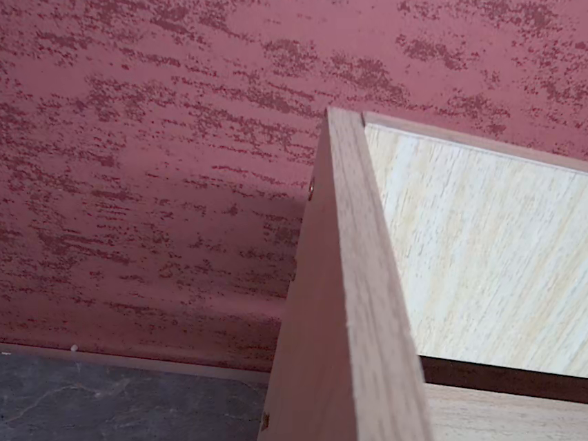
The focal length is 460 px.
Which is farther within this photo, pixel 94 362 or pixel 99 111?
pixel 94 362

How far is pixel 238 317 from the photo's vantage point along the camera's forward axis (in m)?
0.509

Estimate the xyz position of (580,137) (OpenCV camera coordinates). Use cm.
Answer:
(25.2, -6.6, 40.0)

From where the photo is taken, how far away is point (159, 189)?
0.434 metres

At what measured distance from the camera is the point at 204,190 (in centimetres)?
43.3

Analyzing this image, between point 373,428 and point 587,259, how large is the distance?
0.140 meters

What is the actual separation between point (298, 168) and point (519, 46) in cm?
19.6

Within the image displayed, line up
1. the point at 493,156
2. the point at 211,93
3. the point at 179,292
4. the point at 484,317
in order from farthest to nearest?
the point at 179,292 → the point at 211,93 → the point at 484,317 → the point at 493,156

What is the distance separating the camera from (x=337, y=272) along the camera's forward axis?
0.308 ft

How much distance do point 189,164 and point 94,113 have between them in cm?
7.9

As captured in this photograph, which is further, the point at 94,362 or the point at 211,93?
the point at 94,362

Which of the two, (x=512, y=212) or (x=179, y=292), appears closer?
(x=512, y=212)

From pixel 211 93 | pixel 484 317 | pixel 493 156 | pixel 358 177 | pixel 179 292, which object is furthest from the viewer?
pixel 179 292

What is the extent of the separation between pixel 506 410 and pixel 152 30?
33.5 centimetres

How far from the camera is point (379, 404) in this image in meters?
0.066

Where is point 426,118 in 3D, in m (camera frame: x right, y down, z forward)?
(0.112, -0.077, 0.395)

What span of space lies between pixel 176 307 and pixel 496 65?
0.373 metres

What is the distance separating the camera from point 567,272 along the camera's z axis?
165 mm

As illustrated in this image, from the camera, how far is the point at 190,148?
0.413 metres

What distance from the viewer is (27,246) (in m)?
0.465

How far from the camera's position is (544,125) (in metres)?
0.396

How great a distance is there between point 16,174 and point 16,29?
113 millimetres

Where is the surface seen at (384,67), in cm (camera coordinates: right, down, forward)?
(7.2, -10.8, 37.6)
